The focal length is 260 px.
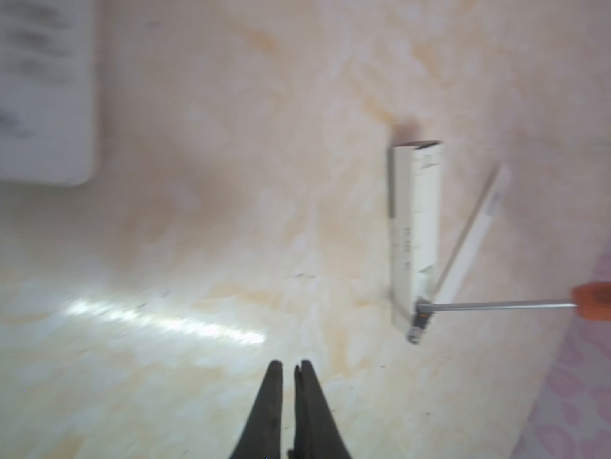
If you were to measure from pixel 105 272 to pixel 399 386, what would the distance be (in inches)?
10.98

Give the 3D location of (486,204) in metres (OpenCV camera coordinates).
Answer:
(0.181, -0.024, 0.272)

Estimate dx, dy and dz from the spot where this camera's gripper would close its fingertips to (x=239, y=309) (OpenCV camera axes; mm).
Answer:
(-34, -5, 60)

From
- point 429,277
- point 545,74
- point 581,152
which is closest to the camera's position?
point 429,277

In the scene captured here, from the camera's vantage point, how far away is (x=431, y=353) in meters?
0.29

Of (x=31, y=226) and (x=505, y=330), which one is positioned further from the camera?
(x=505, y=330)

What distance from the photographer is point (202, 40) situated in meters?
0.11

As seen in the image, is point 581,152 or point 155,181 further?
point 581,152

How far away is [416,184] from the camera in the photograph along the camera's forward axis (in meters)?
0.19

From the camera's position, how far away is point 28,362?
105 mm

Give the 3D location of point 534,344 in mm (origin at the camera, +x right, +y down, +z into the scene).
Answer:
(394, 186, 471)

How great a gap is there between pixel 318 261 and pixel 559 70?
34.0 centimetres

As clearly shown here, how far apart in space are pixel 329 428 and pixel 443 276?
0.790 feet

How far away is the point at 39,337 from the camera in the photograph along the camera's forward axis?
10.5cm

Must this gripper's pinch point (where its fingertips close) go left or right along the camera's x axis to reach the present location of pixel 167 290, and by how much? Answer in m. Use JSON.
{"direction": "left", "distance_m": 0.065}

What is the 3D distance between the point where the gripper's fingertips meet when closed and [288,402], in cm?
12.2

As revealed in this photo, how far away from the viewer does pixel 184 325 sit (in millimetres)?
138

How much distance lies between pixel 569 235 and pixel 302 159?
0.50 metres

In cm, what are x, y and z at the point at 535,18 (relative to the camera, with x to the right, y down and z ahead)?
(21.1, -18.1, 25.1)

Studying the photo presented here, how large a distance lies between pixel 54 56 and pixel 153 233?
0.07m

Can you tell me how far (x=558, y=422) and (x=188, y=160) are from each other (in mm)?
848

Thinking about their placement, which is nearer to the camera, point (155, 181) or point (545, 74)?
point (155, 181)

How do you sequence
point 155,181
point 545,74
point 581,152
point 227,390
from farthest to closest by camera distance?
point 581,152 → point 545,74 → point 227,390 → point 155,181

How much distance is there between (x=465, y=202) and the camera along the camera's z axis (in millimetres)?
258

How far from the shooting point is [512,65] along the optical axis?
9.78 inches

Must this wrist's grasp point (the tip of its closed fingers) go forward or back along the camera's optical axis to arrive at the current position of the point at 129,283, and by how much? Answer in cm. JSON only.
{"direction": "forward", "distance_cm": 2.6}

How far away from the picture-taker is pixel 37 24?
0.08 m
